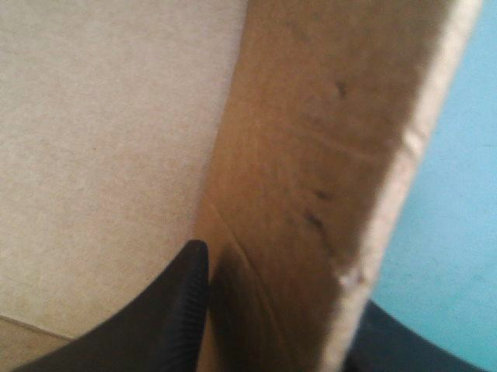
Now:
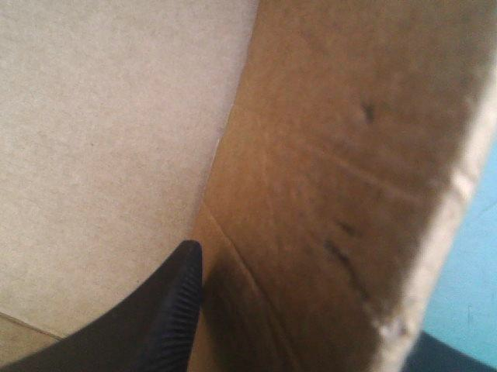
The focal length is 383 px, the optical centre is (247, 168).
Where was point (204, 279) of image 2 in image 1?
moved
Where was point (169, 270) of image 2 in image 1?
on the gripper
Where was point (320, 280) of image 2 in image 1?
on the gripper
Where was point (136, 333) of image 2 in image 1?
on the gripper
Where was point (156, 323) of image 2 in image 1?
on the gripper
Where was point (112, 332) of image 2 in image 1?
on the gripper
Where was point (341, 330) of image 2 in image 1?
on the gripper
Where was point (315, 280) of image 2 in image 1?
on the gripper
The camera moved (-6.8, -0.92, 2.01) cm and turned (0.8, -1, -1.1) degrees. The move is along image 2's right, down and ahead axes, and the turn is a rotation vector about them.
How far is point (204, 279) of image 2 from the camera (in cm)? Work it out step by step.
In image 1: it moved, so can't triangulate
Depth by eye ≈ 12.8 cm
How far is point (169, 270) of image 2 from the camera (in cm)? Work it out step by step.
In image 1: it moves with the camera, so can't triangulate
Depth by eye ≈ 9.7 cm
